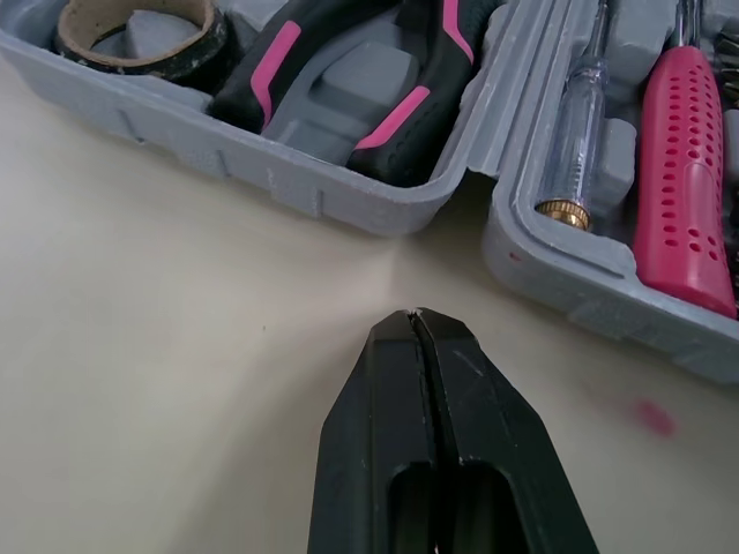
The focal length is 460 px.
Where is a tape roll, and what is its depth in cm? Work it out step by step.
Location: (88, 22)
Opposite edges: (56, 45), (225, 45)
Apparent size = 225 - 56 = 169 px
True size ≈ 4.0 cm
Distance from the camera = focal length × true size / apparent size = 460 × 4.0 / 169 = 10.9 cm
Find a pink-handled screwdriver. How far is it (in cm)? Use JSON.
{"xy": [678, 245], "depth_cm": 10.1}
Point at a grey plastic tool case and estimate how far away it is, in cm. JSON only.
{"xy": [579, 271], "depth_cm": 9.2}
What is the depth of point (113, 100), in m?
0.100
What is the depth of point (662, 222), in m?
0.106
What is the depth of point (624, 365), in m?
0.110
